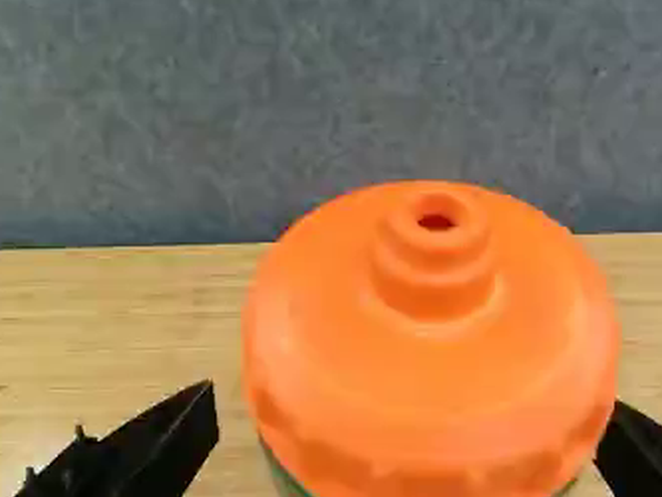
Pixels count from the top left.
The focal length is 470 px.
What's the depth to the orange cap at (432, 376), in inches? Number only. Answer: 2.7
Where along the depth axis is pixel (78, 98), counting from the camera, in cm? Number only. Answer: 35.0
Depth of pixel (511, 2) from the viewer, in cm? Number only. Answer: 28.3
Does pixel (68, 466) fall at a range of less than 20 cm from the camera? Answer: Yes.
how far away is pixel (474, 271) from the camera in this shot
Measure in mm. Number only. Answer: 72
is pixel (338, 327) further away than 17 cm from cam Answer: No.
